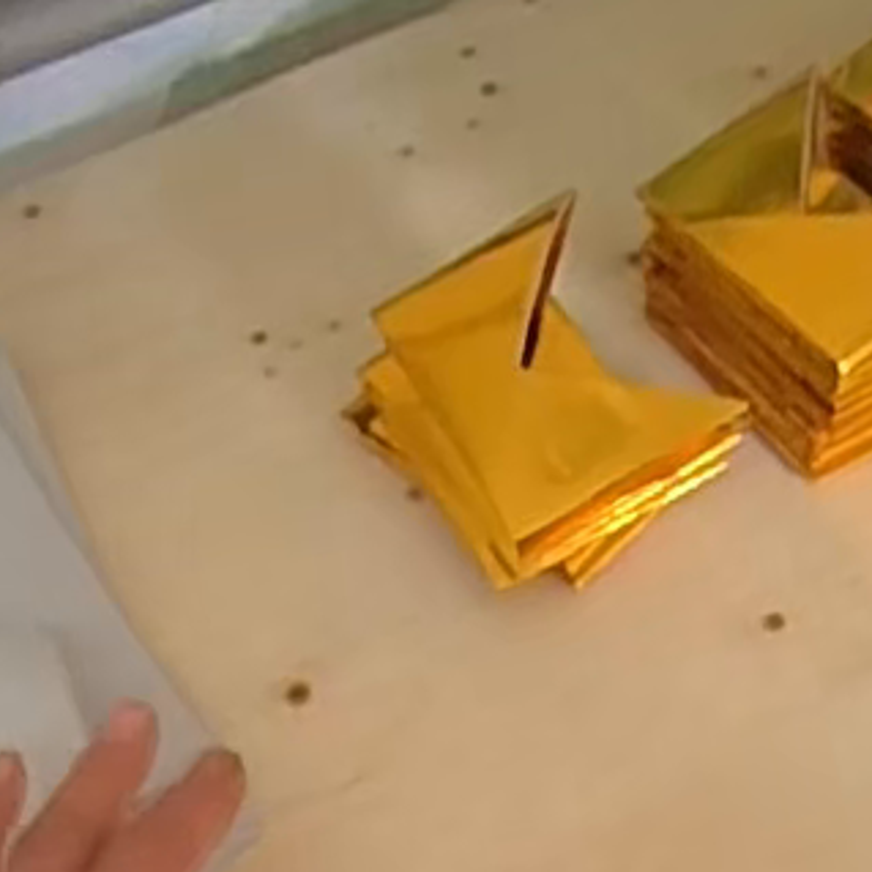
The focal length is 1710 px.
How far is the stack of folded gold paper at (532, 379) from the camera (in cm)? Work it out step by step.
Opposite edges: (422, 277), (634, 537)
Real size ≈ 10.1 cm
Size in pixels = sqrt((634 - 422)^2 + (537 - 277)^2) = 335 px
Depth = focal length * real size / size in pixels = 1710 * 10.1 / 335 = 51.6 cm
